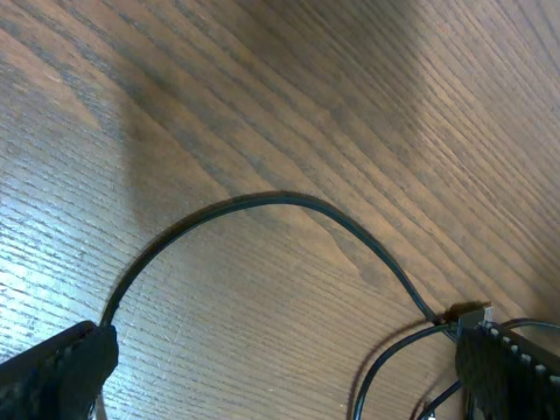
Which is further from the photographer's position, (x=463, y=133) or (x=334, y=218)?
(x=463, y=133)

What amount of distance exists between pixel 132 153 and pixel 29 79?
0.05 metres

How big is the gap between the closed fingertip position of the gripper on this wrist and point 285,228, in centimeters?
11.6

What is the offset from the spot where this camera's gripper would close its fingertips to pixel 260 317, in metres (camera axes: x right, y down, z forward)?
(-0.012, 0.027, 0.118)

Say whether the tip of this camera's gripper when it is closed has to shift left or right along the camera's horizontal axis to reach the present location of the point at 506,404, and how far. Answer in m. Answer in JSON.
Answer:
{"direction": "right", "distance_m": 0.048}

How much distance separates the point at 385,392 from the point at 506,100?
0.21m

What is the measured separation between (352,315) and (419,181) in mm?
93

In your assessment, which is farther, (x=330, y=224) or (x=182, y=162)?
(x=330, y=224)

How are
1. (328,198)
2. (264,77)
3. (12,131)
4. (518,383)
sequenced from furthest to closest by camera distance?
(328,198), (264,77), (12,131), (518,383)

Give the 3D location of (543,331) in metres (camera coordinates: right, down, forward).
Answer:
(0.217, 0.100, 0.303)

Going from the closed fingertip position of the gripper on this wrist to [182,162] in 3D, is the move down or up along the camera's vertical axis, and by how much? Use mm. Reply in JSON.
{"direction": "up", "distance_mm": 57}

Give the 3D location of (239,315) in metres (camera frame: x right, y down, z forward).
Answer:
(-0.022, 0.058, 0.208)

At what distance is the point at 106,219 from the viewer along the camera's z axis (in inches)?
6.97

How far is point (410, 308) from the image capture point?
24.9 centimetres

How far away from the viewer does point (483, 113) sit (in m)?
0.24

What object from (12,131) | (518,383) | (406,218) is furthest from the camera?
(406,218)

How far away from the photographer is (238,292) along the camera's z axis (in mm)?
206

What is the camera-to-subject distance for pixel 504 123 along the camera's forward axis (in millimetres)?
249

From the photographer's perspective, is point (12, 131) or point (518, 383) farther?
point (12, 131)

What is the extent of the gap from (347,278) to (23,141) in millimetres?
177

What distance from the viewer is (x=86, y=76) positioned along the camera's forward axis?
165 millimetres

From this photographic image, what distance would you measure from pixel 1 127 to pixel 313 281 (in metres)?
0.17

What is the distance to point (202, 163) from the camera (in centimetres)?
18.8

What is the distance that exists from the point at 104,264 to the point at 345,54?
0.534 feet

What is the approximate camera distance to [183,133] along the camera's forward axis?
18.2 centimetres

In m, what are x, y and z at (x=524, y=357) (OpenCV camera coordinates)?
(0.049, 0.030, 0.074)

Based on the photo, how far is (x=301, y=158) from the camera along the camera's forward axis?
0.671ft
